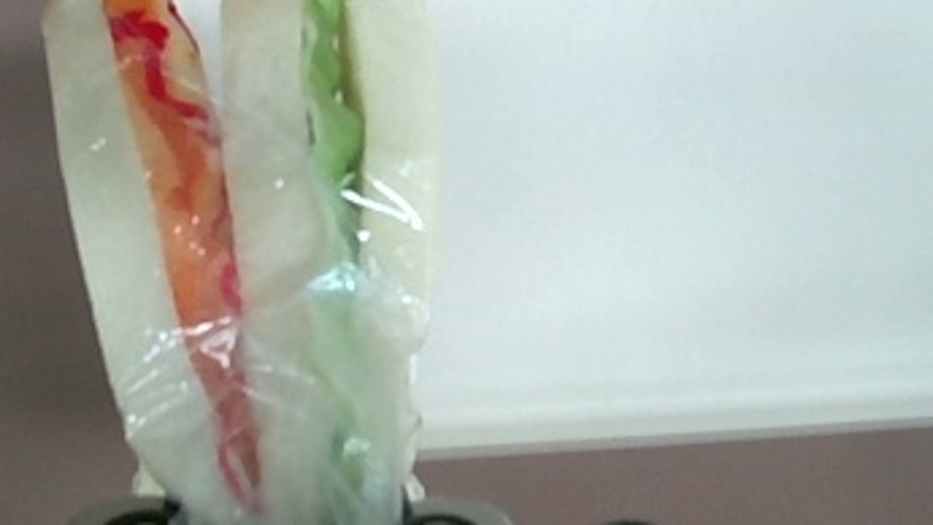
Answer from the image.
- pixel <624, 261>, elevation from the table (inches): 0.0
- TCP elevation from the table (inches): 9.5
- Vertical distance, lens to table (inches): 15.2
